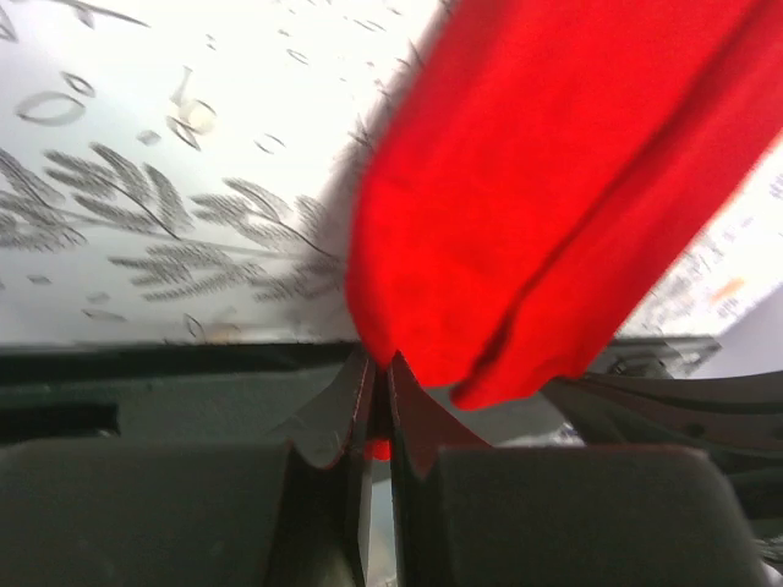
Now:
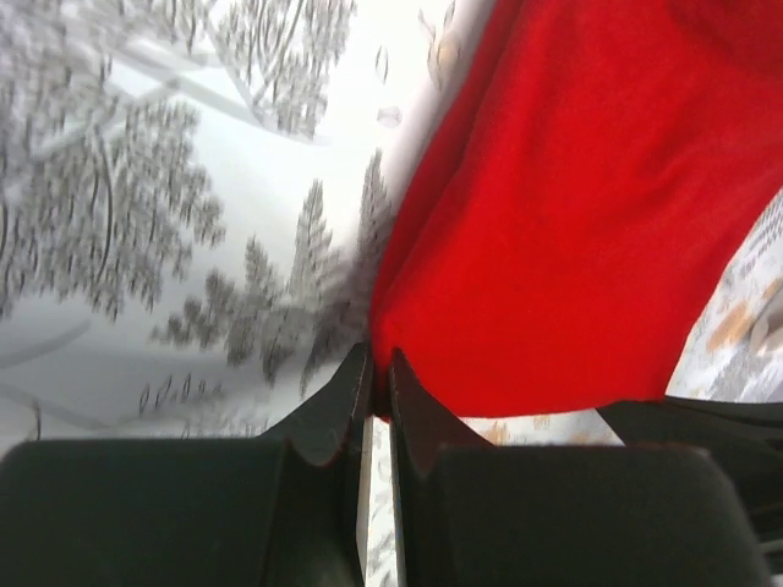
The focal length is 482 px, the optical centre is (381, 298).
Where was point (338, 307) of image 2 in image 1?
moved
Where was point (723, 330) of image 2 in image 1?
out of view
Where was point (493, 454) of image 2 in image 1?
on the gripper
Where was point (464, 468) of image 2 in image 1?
on the gripper
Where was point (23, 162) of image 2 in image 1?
out of view
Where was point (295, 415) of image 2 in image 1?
on the gripper
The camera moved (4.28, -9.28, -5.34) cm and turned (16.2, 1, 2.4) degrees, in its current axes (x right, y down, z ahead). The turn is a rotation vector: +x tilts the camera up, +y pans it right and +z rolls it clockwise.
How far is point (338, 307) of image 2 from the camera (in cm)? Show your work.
Match in image 1: it moved, so can't triangulate
Depth ≈ 14.1 cm
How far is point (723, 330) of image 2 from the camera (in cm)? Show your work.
Match in image 1: out of view, so can't triangulate
Depth ≈ 36.1 cm
